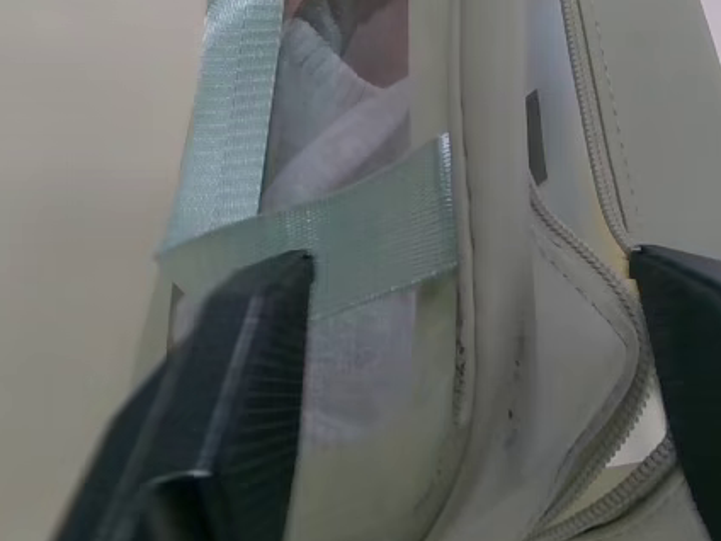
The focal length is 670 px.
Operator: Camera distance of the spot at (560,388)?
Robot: Approx. 10.2 centimeters.
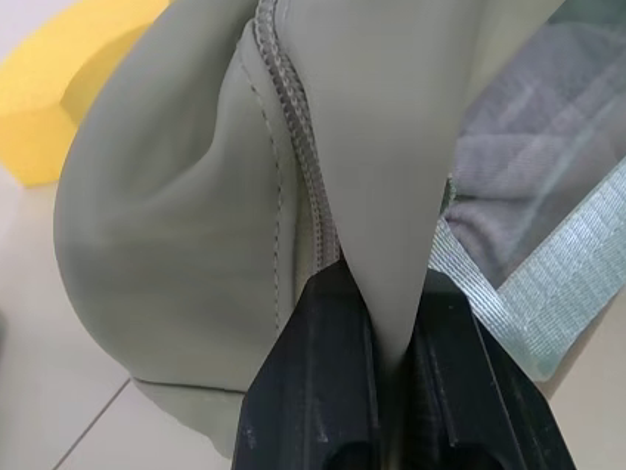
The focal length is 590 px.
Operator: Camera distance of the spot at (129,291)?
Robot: Approx. 10.7 centimeters.
